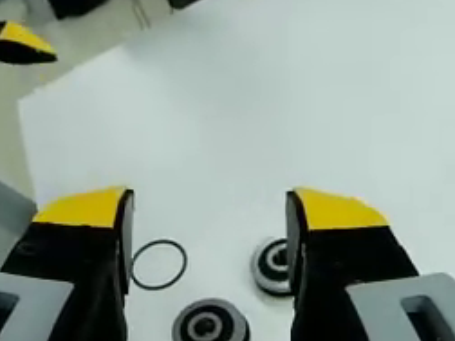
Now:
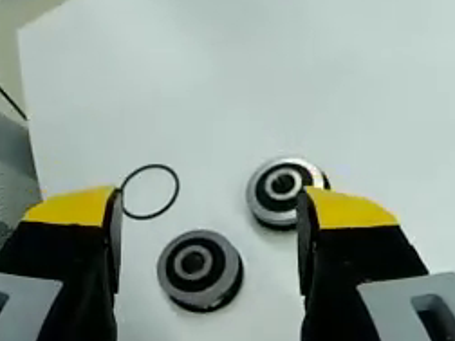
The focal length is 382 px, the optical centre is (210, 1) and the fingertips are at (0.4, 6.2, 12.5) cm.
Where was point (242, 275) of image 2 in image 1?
[249, 336]
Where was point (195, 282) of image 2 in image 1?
out of view
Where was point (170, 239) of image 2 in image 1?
[182, 306]
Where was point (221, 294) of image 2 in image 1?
out of view
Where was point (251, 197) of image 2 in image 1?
[255, 269]
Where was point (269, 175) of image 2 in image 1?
[271, 250]
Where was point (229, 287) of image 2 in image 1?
out of view
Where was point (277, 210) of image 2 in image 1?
[278, 279]
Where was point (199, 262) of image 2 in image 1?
[210, 327]
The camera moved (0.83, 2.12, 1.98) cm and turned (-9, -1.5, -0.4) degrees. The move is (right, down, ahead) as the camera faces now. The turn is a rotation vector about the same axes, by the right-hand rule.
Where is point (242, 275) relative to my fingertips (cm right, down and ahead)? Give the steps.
Same point in image 1: (249, 336)
Lens distortion: too large to triangulate
Estimated depth ≈ 15.6 cm
Right of the camera ≈ 1.6 cm
Down from the camera ≈ 13.8 cm
From the fingertips = (right, down, depth) - fingertips = (1.6, 13.8, 15.6) - (0.4, 6.2, 12.5) = (1.2, 7.6, 3.1) cm
Between the fingers? no
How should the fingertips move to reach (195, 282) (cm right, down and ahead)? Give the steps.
Same point in image 1: out of view, so can't triangulate
Estimated depth ≈ 14.3 cm
Right of the camera ≈ -0.7 cm
Down from the camera ≈ 13.1 cm
From the fingertips = (right, down, depth) - fingertips = (-0.7, 13.1, 14.3) - (0.4, 6.2, 12.5) = (-1.1, 6.9, 1.8) cm
Between the fingers? no
